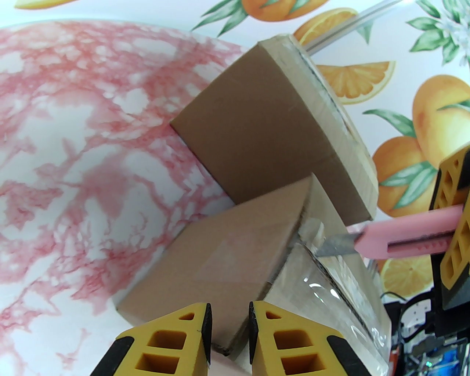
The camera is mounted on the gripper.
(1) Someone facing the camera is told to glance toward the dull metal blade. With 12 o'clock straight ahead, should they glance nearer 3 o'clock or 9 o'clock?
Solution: 9 o'clock
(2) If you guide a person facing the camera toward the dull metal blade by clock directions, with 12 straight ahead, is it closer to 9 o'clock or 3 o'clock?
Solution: 9 o'clock
